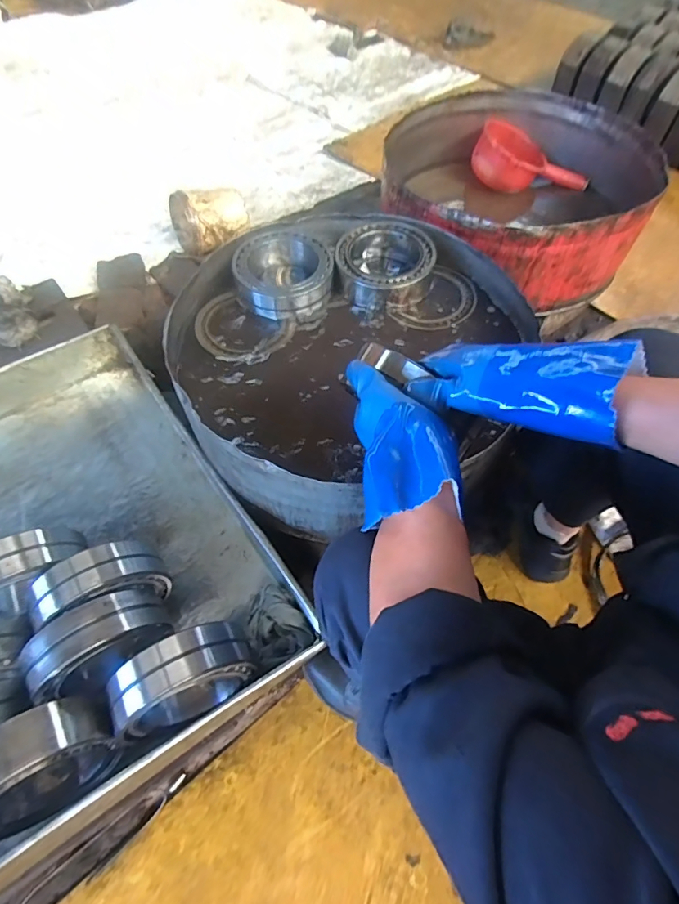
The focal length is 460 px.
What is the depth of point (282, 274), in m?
0.786
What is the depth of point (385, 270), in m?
0.788
